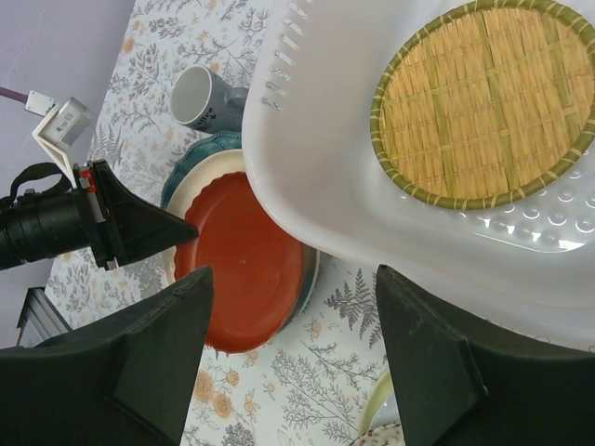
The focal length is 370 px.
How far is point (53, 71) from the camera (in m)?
0.639
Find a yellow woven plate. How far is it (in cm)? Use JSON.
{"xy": [482, 116], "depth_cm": 30.5}
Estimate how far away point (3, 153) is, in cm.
63.1
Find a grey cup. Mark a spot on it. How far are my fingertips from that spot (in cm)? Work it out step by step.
Where the fingertips would meet: pixel (294, 274), depth ≈ 14.9 cm
Grey cup: pixel (205, 104), depth ≈ 38.6 cm
Forward = object depth - fingertip depth = 38.6 - 14.9 = 23.7 cm
Right of the fingertips ≈ -9.6 cm
Down from the fingertips ≈ -14.9 cm
Total distance = sqrt(forward^2 + right^2 + down^2) = sqrt(23.7^2 + (-9.6)^2 + (-14.9)^2) = 29.6 cm
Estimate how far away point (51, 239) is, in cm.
32.1
